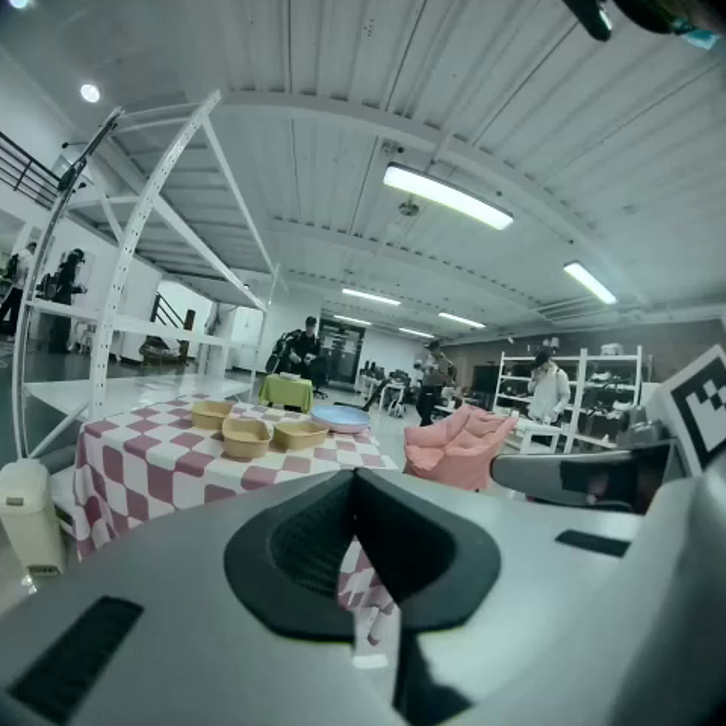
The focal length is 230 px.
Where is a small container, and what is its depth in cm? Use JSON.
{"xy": [286, 440], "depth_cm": 59.1}
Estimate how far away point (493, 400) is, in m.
4.740
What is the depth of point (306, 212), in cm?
273.4
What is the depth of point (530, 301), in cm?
365.9
